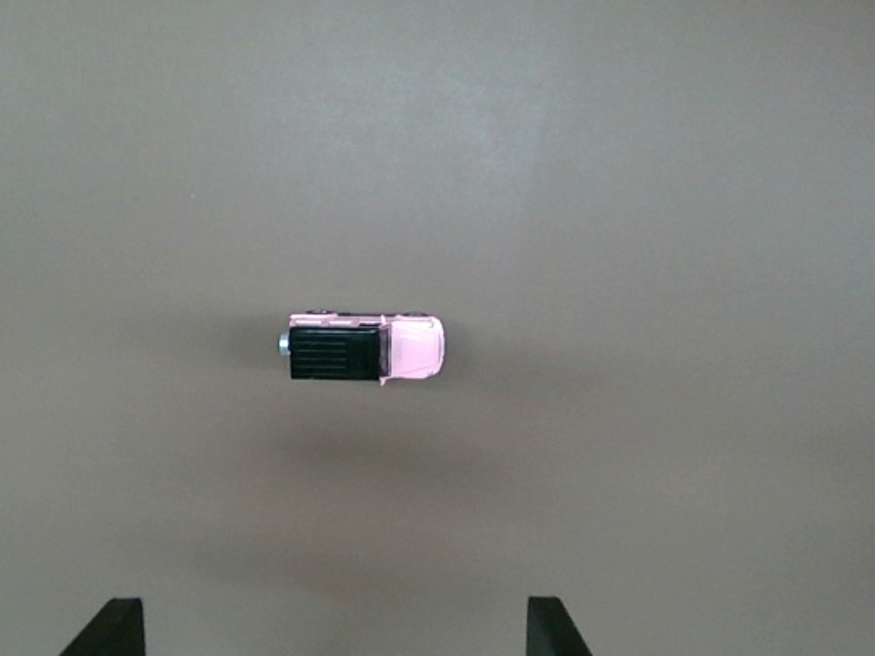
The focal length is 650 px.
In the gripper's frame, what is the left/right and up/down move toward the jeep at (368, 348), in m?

0.002 to the right; 0.042 up

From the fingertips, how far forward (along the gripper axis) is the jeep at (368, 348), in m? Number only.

0.350

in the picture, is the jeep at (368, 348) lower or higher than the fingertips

higher

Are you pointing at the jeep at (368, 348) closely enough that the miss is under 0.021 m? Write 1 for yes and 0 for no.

0

